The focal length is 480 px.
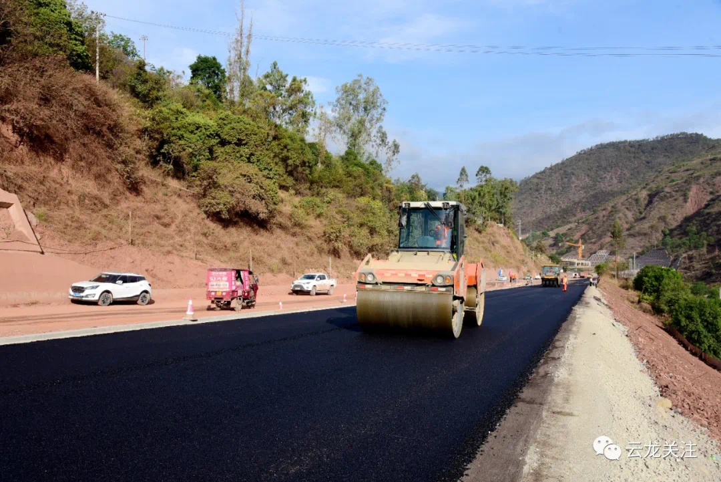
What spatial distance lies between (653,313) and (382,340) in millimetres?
40588

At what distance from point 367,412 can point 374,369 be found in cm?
235

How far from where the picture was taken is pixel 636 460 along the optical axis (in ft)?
15.8

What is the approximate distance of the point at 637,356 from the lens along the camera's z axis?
464 inches

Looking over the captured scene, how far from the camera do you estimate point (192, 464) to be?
14.3ft

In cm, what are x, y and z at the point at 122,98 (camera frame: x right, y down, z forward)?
(-1666, -995, 3328)

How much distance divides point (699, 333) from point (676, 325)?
3017mm

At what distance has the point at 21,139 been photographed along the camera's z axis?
26.6 m

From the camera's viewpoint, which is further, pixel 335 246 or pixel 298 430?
pixel 335 246

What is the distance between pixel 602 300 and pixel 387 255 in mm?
26517

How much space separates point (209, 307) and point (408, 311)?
12.9 m

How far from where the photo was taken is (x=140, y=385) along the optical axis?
696 centimetres

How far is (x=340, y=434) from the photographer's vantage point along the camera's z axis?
17.1ft

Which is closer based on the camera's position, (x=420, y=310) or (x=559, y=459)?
(x=559, y=459)

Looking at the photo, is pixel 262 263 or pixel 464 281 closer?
pixel 464 281

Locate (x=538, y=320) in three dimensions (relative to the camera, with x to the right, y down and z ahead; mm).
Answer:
(6566, 2932, 17547)

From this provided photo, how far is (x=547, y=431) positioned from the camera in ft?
18.0

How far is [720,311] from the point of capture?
97.2 feet

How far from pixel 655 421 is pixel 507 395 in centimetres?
186

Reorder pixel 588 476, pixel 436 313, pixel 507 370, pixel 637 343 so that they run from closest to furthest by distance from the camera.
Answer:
pixel 588 476, pixel 507 370, pixel 436 313, pixel 637 343

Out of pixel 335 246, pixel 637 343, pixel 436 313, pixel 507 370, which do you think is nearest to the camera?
pixel 507 370

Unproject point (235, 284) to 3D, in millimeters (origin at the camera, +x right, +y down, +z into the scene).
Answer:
(-5167, 1791, 19625)

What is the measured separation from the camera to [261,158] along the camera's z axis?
37406 mm
